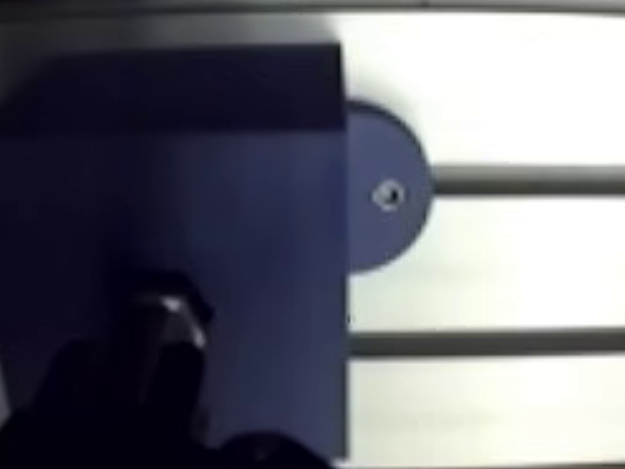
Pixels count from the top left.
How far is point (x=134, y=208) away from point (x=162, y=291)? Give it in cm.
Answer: Roughly 1.7cm in a straight line.
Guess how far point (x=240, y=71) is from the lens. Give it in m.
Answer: It's about 0.213m away.
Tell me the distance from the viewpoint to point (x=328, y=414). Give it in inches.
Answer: Roughly 7.9in from the viewpoint.
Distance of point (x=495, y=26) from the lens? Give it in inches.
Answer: Depth: 9.2in.
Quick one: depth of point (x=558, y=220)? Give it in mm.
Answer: Depth: 257mm.
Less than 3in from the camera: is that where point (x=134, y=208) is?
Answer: Nope.
